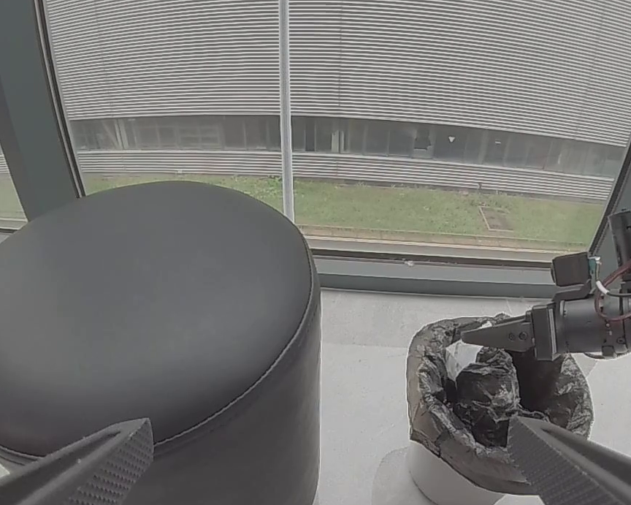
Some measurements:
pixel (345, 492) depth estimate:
53.9 cm
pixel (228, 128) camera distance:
81.0 cm
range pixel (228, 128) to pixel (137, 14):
32.1 cm
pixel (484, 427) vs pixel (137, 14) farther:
Pixel (137, 14)
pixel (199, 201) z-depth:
35.6 cm
